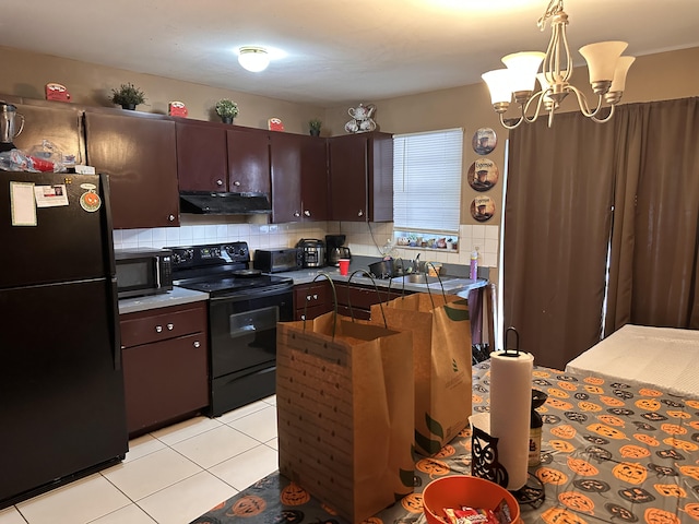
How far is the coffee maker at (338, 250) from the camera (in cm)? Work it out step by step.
Opposite edges: (337, 234), (337, 266)
True span ≈ 31.6 cm
Span in pixels = 266 − 234 = 32 px
Focal length ≈ 480 px
Distance = focal length × true span ÷ span in pixels = 480 × 31.6 ÷ 32 = 474.0 cm
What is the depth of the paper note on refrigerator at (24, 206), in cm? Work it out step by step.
Opposite edges: (21, 182), (24, 226)
True span ≈ 20.9 cm
Span in pixels = √((24 − 21)² + (226 − 182)²) = 44 px
Distance = focal length × true span ÷ span in pixels = 480 × 20.9 ÷ 44 = 228.0 cm
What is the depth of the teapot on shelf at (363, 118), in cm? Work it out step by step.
Opposite edges: (344, 125), (377, 125)
True span ≈ 29.7 cm
Span in pixels = 377 − 344 = 33 px
Distance = focal length × true span ÷ span in pixels = 480 × 29.7 ÷ 33 = 432.0 cm
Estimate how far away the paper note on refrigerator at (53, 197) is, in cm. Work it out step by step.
Opposite edges: (34, 196), (67, 196)
True span ≈ 16.1 cm
Span in pixels = 67 − 34 = 33 px
Distance = focal length × true span ÷ span in pixels = 480 × 16.1 ÷ 33 = 234.2 cm
